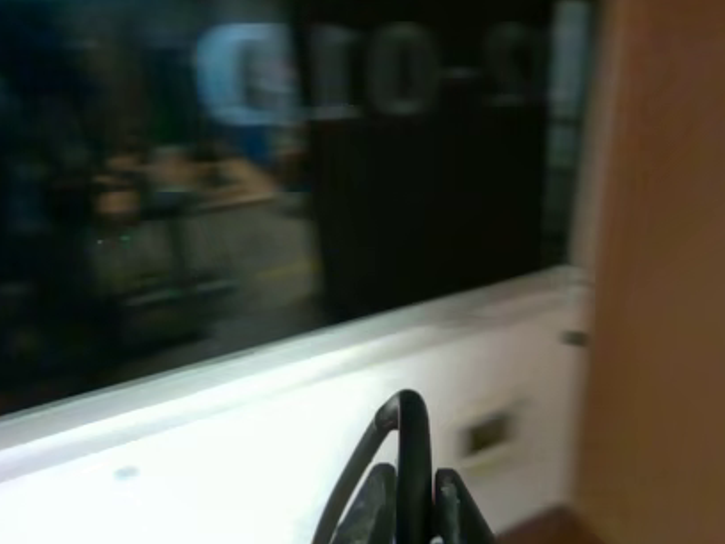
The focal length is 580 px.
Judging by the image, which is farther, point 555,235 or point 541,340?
point 555,235

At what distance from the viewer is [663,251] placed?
0.641m

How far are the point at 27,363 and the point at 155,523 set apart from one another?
19.2 cm

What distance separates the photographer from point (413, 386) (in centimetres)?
65.9

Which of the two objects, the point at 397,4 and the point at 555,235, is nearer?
the point at 397,4

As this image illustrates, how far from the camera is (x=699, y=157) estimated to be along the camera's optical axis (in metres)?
0.577

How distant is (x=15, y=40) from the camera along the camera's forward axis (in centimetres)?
47.8

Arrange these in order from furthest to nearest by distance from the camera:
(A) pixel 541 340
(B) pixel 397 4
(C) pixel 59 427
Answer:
(A) pixel 541 340 → (B) pixel 397 4 → (C) pixel 59 427

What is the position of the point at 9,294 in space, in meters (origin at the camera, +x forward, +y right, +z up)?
(0.534, -0.306, -0.020)

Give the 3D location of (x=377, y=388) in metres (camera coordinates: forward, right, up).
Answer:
(0.638, 0.018, -0.129)

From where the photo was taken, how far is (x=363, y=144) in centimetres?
62.2

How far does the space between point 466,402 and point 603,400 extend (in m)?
0.217

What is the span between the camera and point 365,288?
68.1 cm

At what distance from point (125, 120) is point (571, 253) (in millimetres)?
563

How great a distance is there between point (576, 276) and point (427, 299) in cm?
21.8

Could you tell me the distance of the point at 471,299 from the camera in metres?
0.717

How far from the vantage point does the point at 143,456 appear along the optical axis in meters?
0.543

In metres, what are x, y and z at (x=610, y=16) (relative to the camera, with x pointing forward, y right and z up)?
(0.628, 0.280, 0.288)

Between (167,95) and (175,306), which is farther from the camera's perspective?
(175,306)

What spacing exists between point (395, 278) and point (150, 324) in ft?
0.896

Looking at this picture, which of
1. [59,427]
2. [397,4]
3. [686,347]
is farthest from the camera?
[686,347]

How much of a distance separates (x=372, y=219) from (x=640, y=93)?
0.338 meters

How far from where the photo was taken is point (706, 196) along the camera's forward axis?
0.579 metres
